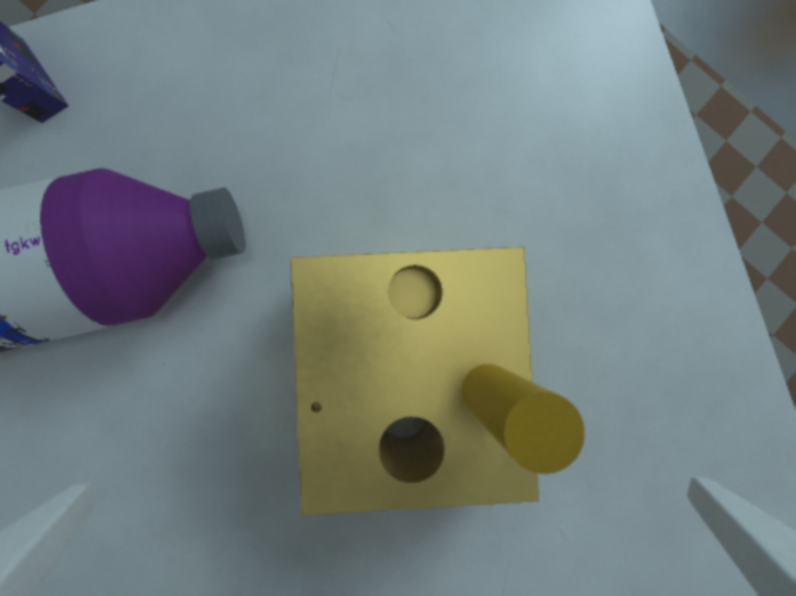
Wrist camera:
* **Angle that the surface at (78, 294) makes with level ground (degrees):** 39 deg
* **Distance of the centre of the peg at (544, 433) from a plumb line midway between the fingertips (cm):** 4 centimetres
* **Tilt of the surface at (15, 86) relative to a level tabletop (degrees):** 90 deg
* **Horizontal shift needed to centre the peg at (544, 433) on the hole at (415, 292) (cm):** 5 centimetres
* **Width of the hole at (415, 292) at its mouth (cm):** 2 centimetres
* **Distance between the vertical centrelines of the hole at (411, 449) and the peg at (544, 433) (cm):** 4 centimetres
